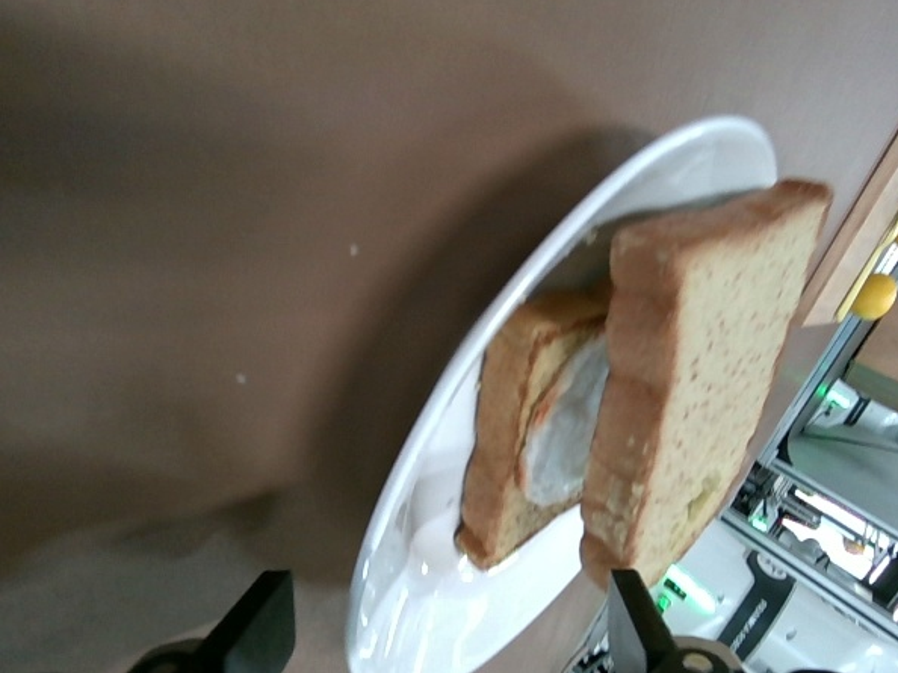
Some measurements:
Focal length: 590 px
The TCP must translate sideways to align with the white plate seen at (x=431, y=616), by 1.1cm to the left.
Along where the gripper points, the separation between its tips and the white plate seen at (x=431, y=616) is 4.6cm.
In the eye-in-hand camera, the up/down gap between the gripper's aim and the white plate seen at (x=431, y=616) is 3.3cm down.
